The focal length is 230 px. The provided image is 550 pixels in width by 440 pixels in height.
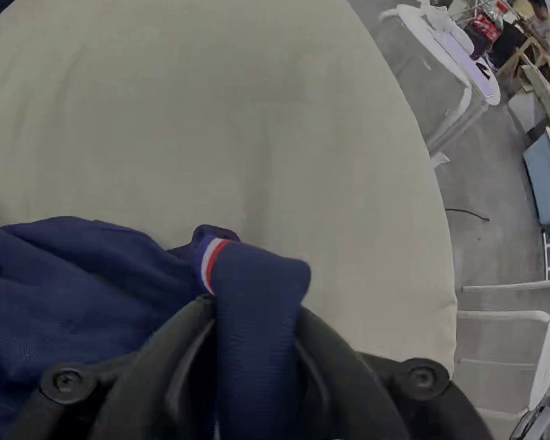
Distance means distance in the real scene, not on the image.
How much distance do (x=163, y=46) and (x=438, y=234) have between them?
268 millimetres

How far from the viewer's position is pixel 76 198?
0.106m

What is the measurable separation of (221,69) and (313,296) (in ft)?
0.546

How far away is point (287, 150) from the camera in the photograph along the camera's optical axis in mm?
141

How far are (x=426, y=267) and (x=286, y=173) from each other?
11.8cm

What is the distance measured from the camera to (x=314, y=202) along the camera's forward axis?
0.446 feet

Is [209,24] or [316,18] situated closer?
[209,24]

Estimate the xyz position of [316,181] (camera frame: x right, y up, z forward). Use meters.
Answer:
(0.025, 0.022, 0.140)

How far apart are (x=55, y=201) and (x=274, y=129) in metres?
0.150

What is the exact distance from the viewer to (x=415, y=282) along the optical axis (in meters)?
0.139

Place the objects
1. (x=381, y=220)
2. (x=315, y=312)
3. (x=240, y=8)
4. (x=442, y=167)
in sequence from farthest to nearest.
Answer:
(x=442, y=167), (x=240, y=8), (x=381, y=220), (x=315, y=312)

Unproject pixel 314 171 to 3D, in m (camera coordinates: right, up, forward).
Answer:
(0.024, 0.029, 0.141)

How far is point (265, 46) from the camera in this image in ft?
0.535

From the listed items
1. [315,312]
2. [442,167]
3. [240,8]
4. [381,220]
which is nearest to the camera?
[315,312]

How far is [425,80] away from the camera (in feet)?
1.081

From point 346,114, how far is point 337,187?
6.2cm

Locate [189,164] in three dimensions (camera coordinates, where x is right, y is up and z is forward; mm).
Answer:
(-49, 32, 126)

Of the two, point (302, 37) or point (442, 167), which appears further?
point (442, 167)

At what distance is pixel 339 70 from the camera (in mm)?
173

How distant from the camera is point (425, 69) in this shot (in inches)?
12.38

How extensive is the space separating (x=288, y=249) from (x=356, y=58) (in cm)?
19.4

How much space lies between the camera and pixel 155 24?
0.150 meters

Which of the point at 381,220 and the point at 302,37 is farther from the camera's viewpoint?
the point at 302,37
